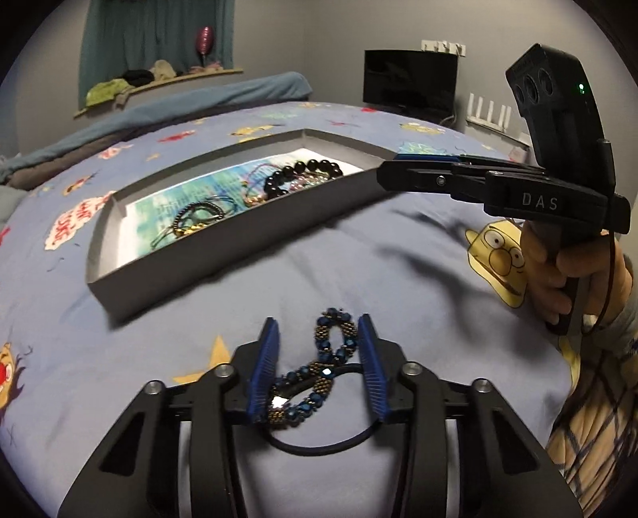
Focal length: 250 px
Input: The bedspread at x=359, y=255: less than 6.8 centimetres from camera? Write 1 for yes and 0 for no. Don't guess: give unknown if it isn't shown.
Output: 0
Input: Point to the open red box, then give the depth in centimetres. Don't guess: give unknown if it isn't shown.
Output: unknown
